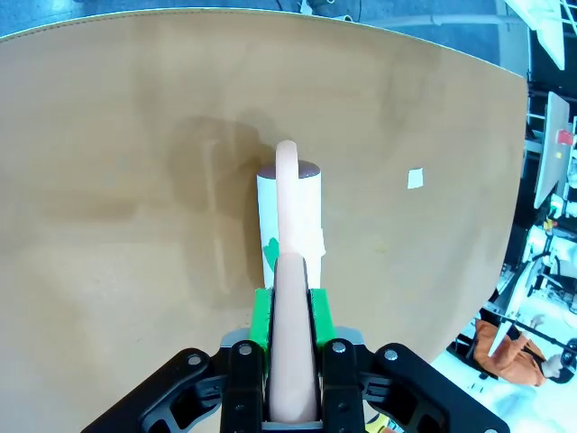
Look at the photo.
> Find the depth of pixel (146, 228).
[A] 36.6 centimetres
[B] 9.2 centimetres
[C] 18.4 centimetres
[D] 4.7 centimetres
[C] 18.4 centimetres
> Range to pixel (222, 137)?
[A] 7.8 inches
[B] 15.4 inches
[A] 7.8 inches
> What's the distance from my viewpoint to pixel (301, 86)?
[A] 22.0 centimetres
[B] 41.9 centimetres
[A] 22.0 centimetres
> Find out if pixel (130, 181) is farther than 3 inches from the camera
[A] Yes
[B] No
[A] Yes
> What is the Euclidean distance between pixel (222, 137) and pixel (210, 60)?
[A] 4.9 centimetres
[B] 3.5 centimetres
[A] 4.9 centimetres
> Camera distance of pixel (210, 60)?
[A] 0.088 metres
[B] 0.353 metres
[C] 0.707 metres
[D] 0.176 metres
[D] 0.176 metres
